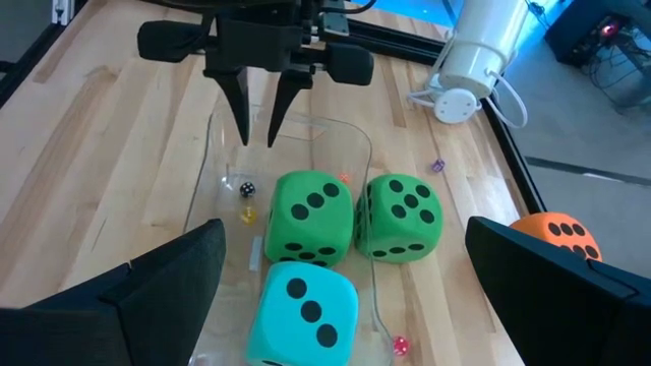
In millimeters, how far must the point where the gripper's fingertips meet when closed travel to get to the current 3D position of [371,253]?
279

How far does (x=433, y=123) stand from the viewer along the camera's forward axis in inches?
22.84

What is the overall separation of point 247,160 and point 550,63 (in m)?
3.615

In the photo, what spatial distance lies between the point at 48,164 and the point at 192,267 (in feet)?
1.276

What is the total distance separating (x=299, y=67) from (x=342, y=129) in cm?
23.8

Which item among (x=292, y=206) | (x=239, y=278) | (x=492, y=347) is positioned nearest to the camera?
(x=292, y=206)

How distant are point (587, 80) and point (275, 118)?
3818mm

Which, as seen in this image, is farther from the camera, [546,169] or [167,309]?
[546,169]

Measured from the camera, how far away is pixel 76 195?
35.0 cm

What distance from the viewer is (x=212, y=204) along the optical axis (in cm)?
38.4

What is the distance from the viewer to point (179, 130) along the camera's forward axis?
0.432 m

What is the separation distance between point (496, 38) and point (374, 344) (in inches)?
19.11

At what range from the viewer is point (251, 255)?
0.362m

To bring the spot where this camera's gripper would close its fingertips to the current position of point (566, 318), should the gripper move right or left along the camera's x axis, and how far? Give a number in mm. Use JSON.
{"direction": "right", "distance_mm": 41}

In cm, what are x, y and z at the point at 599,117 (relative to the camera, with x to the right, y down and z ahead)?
(227.8, -54.0, 270.4)

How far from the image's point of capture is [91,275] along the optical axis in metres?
0.311

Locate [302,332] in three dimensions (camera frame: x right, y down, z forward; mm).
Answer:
(-16, 114, 251)

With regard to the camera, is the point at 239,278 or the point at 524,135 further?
the point at 524,135

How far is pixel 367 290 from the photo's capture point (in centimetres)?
37.3

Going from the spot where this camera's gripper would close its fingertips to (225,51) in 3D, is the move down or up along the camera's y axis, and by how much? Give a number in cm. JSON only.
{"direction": "up", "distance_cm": 10.9}

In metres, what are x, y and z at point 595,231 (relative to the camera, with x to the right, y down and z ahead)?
(1.570, 0.279, 1.892)

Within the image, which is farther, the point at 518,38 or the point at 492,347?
the point at 518,38

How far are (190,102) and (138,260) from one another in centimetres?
43.5

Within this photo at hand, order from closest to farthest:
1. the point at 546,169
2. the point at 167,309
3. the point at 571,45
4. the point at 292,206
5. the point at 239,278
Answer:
the point at 167,309 → the point at 292,206 → the point at 239,278 → the point at 546,169 → the point at 571,45

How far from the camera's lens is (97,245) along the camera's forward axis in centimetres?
32.7

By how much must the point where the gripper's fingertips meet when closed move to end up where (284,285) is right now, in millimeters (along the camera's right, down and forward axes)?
(-42, 64, 159)

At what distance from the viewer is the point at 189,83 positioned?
486 mm
